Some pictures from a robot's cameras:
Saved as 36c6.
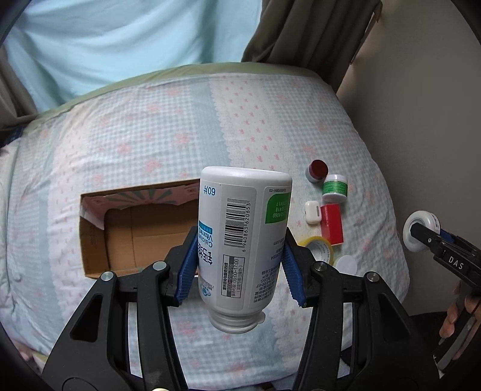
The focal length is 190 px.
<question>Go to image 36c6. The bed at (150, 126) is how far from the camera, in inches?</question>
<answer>About 19 in</answer>
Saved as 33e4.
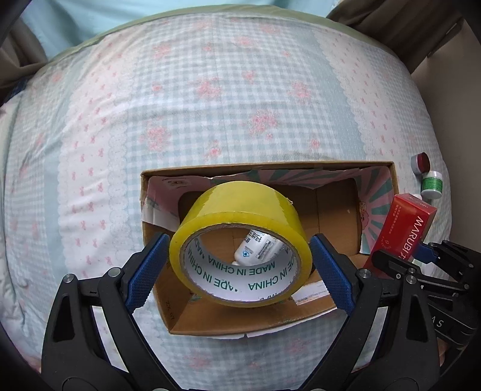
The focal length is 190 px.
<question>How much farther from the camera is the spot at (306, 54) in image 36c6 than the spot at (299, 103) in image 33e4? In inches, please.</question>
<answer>14 in</answer>
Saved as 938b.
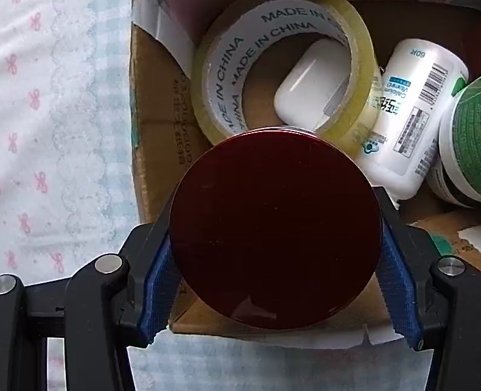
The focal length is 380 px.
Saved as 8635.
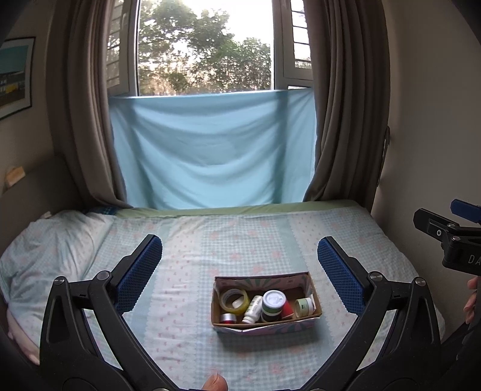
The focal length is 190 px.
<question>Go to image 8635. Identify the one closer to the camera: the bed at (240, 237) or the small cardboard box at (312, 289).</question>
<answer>The small cardboard box</answer>
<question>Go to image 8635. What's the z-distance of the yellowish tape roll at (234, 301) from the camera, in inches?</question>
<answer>About 21 in</answer>
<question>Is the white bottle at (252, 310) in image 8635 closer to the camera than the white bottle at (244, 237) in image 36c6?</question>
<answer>No</answer>
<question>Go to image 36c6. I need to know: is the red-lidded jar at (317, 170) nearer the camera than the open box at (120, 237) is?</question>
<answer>No</answer>
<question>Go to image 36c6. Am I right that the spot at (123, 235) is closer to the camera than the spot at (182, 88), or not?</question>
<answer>Yes</answer>
